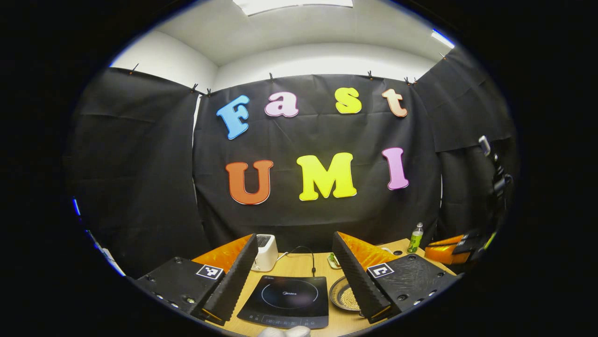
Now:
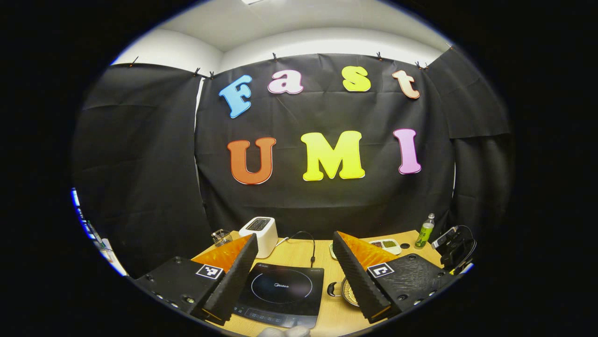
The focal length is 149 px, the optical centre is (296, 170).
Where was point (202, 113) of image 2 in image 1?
[200, 132]
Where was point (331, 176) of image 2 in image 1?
[326, 195]
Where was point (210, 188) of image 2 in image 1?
[208, 207]
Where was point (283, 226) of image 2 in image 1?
[283, 242]
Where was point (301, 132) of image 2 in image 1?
[296, 155]
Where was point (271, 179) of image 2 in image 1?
[269, 199]
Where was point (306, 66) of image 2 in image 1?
[301, 88]
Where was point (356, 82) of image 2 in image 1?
[348, 104]
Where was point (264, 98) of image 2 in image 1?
[261, 120]
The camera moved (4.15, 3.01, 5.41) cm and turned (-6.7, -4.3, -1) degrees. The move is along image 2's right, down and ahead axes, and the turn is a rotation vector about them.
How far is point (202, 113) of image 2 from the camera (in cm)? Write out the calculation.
Same point in image 1: (200, 132)
Lens distortion: too large to triangulate
Depth by eye: about 83.2 cm
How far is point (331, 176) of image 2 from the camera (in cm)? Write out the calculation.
Same point in image 1: (326, 195)
Lens distortion: small
Corrected for the turn = (326, 195) rotated by (6.7, 4.3, 1) degrees = (337, 178)
Disparity in x = 337 - 331 = 6 px, too small to triangulate
Depth by eye: about 73.9 cm
